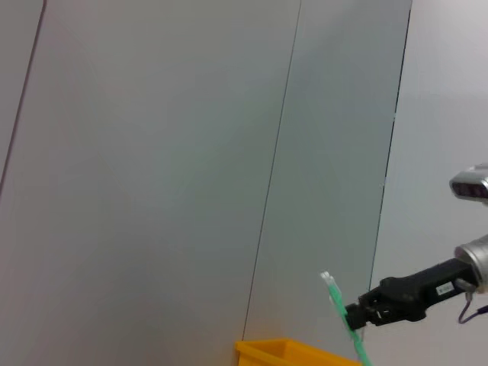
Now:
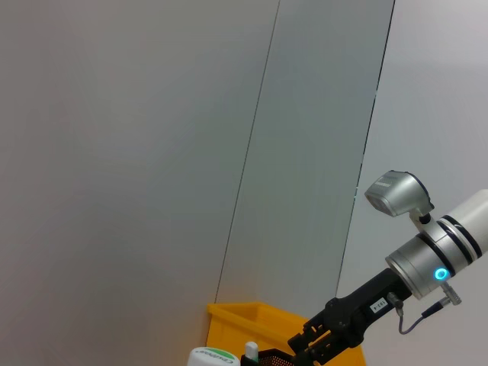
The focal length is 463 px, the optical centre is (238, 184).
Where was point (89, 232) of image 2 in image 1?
[121, 275]
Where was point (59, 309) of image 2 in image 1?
[94, 351]
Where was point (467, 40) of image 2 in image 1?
[481, 71]
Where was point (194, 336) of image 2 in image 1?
out of view
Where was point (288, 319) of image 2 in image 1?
[316, 355]
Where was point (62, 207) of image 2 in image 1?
[96, 253]
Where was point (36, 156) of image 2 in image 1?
[72, 207]
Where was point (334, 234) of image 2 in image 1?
[359, 267]
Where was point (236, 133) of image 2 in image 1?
[257, 173]
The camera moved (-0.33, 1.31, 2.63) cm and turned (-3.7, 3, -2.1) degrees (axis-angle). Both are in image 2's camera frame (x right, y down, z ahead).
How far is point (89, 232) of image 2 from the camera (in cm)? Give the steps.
Same point in image 1: (121, 275)
Lens distortion: small
Without the rotation = (121, 275) rotated by (3.7, -3, 2.1) degrees = (93, 241)
Disparity in y = 241 - 232 = 9 px, too small to triangulate
Estimated depth ≈ 51.9 cm
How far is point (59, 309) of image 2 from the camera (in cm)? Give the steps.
Same point in image 1: (94, 351)
Lens distortion: small
Without the rotation = (94, 351) rotated by (3.7, -3, 2.1) degrees = (65, 315)
Disparity in x = 65 - 59 = 6 px, too small to triangulate
Estimated depth ≈ 50.6 cm
